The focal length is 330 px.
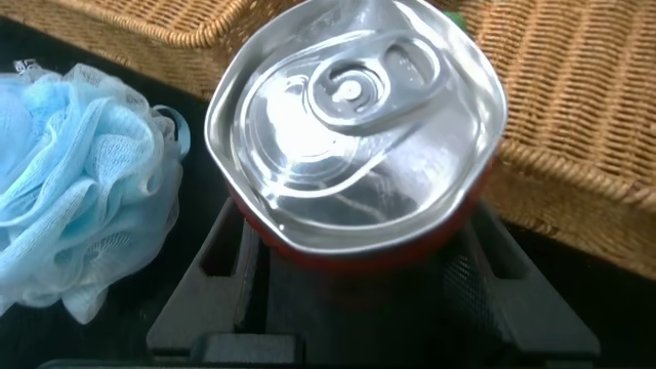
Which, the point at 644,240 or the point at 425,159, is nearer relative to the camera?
the point at 425,159

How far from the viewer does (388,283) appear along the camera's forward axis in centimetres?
18.0

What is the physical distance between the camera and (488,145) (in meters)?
0.084

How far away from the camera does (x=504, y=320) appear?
79mm

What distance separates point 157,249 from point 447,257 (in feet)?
0.493

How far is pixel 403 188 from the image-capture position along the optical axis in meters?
0.081

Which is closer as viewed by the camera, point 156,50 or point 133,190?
point 133,190

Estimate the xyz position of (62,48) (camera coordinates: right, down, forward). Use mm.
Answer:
(-241, -127, 301)

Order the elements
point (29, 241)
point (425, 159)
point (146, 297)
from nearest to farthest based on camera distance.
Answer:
point (425, 159) < point (29, 241) < point (146, 297)

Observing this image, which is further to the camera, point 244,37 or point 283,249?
point 244,37

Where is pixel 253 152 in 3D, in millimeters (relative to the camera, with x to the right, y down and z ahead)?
(-19, -10, 89)

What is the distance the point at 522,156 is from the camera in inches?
5.08

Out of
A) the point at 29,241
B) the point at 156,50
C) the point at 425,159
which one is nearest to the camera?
the point at 425,159

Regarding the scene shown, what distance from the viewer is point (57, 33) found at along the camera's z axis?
0.959ft

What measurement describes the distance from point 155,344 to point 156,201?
0.108 m

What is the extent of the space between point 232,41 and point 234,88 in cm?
12.0

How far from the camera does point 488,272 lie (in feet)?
0.295

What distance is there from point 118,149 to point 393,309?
15.4cm

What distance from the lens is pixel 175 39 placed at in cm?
19.1

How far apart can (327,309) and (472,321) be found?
0.102 meters

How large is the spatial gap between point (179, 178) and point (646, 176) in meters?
0.252

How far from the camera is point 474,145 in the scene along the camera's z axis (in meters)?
0.084

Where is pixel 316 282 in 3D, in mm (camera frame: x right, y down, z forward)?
(-5, 53, 187)
